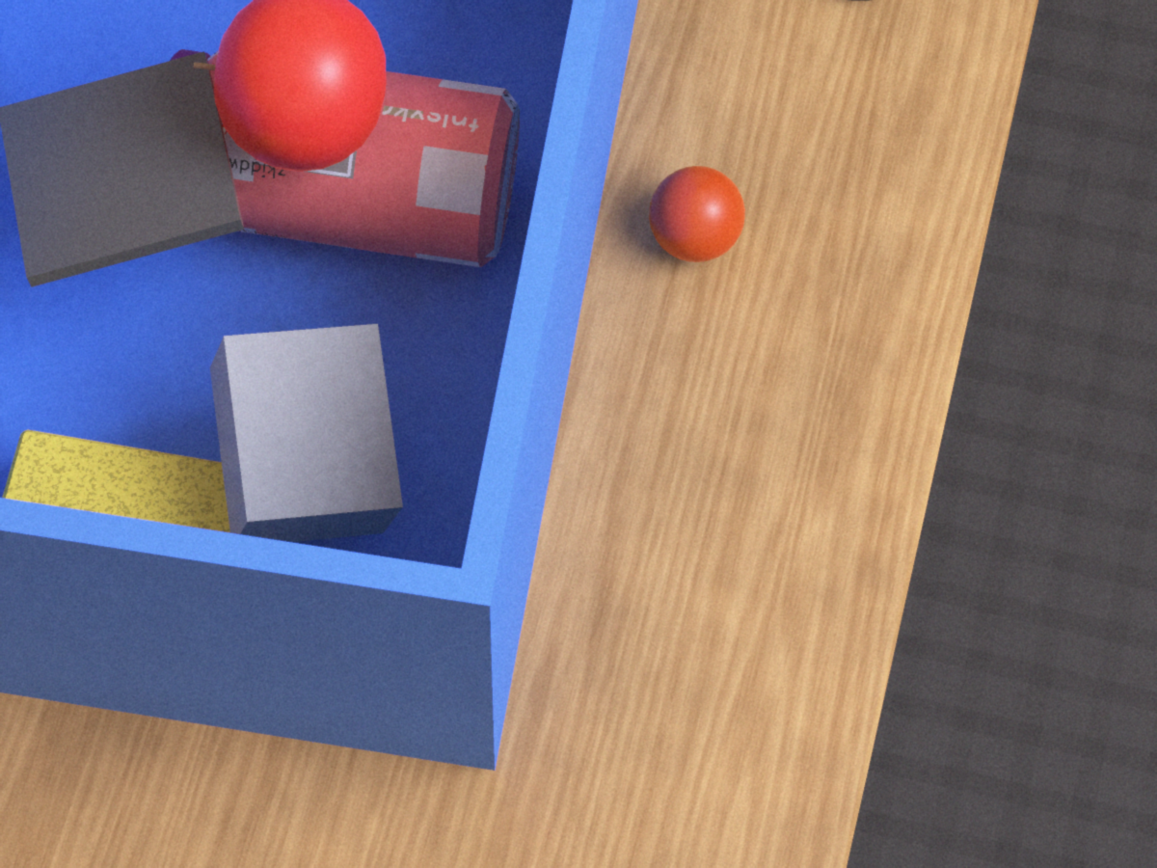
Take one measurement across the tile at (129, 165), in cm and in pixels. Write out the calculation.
Actual size ≈ 9.3 cm
Endpoints: (12, 197), (224, 140)
Size in the image = √((224 − 12)² + (197 − 140)²) = 220 px
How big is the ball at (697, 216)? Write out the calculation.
Actual size ≈ 4.2 cm
Endpoints: (697, 166), (697, 261)
Size in the image = 261 − 166 = 95 px
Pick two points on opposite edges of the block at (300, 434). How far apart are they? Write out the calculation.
Actual size ≈ 7.2 cm
Endpoints: (220, 445), (390, 423)
Size in the image = √((390 − 220)² + (445 − 423)²) = 171 px
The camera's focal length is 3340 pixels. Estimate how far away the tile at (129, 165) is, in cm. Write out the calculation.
Distance = focal length × actual size / size in the image = 3340 × 9.3 / 220 = 141.2 cm
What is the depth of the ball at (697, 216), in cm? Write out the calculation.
Distance = focal length × actual size / size in the image = 3340 × 4.2 / 95 = 147.7 cm
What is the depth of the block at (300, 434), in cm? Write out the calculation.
Distance = focal length × actual size / size in the image = 3340 × 7.2 / 171 = 140.6 cm
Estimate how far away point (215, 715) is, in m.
1.386
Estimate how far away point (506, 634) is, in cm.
134.2
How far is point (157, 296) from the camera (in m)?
1.486
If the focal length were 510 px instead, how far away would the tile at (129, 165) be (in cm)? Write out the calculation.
Distance = focal length × actual size / size in the image = 510 × 9.3 / 220 = 21.6 cm
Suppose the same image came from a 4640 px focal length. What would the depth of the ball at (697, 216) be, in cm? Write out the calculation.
Distance = focal length × actual size / size in the image = 4640 × 4.2 / 95 = 205.1 cm
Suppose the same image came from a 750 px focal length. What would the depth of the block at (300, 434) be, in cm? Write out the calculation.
Distance = focal length × actual size / size in the image = 750 × 7.2 / 171 = 31.6 cm
